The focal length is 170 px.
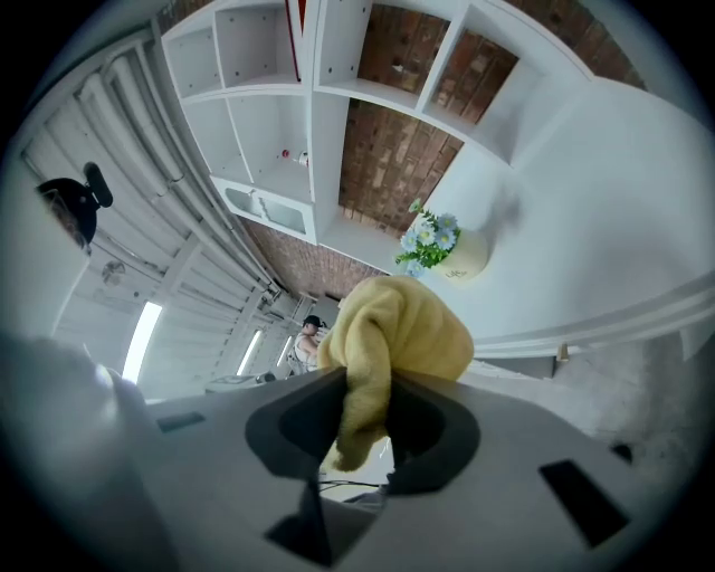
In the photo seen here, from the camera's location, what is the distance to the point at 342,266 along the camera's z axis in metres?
1.809

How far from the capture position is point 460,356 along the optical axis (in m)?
0.114

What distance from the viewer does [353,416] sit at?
0.085m

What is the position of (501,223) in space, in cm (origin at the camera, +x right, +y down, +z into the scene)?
(29.3, -12.8, 28.3)

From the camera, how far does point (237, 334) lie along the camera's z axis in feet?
9.769

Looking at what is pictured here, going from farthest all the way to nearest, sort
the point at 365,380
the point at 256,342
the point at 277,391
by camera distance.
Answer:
the point at 256,342 → the point at 365,380 → the point at 277,391

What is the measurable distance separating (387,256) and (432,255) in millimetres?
637

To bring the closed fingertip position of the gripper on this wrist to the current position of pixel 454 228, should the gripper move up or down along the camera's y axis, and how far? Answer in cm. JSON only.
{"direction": "up", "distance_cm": 15.3}

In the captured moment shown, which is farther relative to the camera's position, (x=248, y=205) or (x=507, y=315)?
(x=248, y=205)

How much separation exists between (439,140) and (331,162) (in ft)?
1.427

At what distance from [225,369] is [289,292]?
7.651ft

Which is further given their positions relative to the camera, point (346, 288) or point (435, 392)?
point (346, 288)

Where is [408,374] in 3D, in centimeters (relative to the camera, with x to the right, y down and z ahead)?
(2.7, 5.2, 9.0)

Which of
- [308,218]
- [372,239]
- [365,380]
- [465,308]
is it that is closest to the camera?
[365,380]

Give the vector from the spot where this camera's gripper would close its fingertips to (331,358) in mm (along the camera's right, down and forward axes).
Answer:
(-15, -1, 8)

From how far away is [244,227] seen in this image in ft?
6.078

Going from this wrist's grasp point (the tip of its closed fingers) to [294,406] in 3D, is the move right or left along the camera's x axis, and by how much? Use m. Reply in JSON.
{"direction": "left", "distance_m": 0.019}

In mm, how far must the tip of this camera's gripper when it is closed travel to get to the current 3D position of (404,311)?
51

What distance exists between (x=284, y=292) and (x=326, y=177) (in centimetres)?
393.8

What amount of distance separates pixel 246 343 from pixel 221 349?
583 mm

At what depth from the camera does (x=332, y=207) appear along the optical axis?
34.09 inches

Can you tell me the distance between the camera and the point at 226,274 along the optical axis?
2.349 meters

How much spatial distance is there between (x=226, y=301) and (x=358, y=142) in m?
3.234

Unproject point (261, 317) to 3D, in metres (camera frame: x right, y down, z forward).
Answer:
(-2.618, 0.867, 4.034)

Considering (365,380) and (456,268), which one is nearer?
(365,380)

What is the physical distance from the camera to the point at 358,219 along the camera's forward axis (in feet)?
3.559

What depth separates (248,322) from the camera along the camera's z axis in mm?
3196
